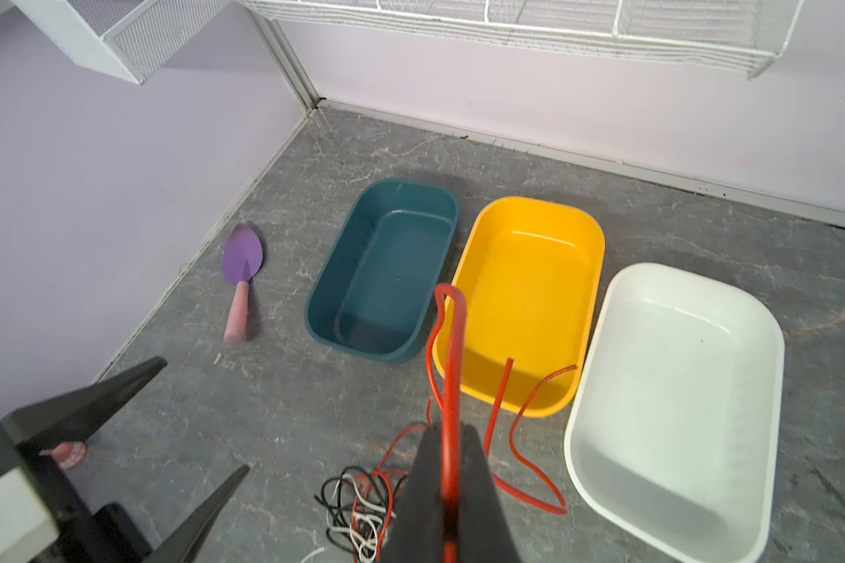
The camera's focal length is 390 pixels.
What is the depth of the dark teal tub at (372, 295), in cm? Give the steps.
Real size ≈ 24.5 cm
Edge pixels: (356, 354), (405, 181)
Size in pixels = √((405 - 356)² + (354 - 181)²) = 180 px
Distance = focal length × real size / size in pixels = 390 × 24.5 / 180 = 53.1 cm
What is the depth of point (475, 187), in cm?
64.0
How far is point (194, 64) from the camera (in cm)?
66.3
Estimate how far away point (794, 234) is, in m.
0.49
